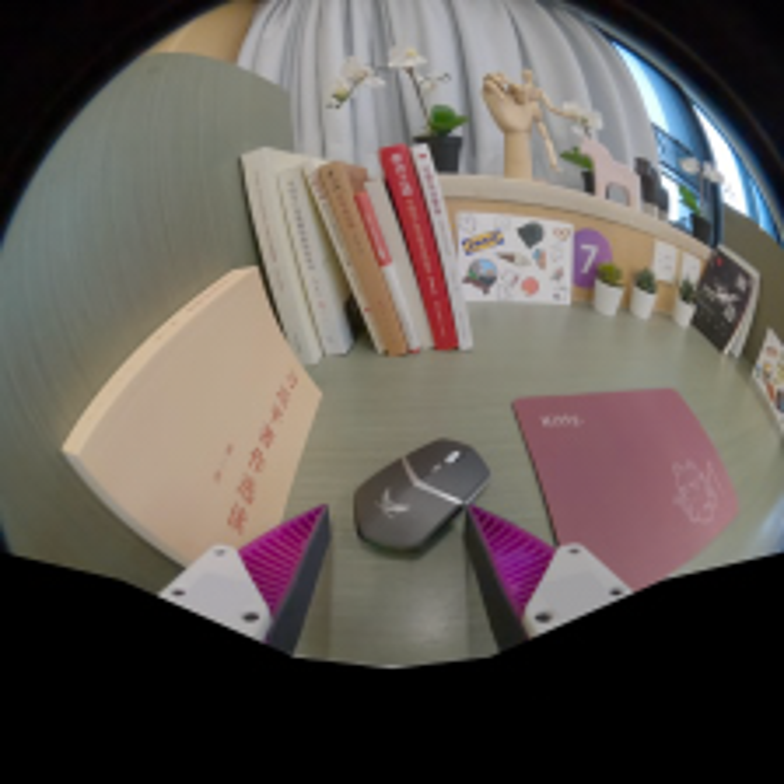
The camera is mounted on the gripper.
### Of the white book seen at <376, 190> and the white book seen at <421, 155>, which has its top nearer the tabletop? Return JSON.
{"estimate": "white book seen at <376, 190>"}

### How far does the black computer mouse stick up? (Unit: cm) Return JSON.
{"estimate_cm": 3}

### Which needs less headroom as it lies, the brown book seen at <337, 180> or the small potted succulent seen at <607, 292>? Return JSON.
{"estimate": "small potted succulent"}

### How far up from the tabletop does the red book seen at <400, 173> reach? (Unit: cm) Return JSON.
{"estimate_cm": 23}

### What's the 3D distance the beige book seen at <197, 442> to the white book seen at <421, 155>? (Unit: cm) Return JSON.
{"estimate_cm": 31}

